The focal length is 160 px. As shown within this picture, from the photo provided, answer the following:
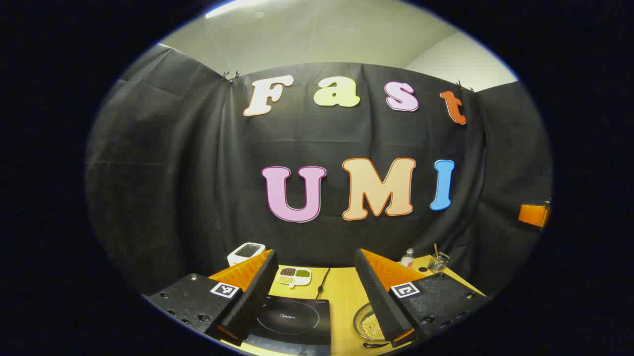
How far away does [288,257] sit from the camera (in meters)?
0.70

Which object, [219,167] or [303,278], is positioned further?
[219,167]

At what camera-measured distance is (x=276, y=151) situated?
0.69m

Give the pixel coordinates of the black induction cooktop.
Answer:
(292,316)

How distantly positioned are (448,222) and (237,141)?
1.23 meters

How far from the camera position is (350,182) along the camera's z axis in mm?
671

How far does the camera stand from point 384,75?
648 mm

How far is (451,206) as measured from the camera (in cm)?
61.1

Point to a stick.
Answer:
[436,250]

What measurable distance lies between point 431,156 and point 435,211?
0.32 m

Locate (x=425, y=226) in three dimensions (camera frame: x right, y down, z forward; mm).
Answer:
(559, 266, 657)

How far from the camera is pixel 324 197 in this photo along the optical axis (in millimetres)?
684

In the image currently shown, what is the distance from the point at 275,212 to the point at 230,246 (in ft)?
1.28

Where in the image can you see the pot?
(366, 322)

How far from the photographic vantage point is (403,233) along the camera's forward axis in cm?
67.5

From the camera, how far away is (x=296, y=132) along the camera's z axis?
0.68m

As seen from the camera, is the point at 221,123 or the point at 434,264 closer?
the point at 434,264

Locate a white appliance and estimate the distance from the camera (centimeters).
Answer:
[246,252], 57.9 centimeters

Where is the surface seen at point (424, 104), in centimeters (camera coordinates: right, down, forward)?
(56.6, -46.3, 60.2)

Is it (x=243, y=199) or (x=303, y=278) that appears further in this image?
(x=243, y=199)

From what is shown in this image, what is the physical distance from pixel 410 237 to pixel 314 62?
1.26m
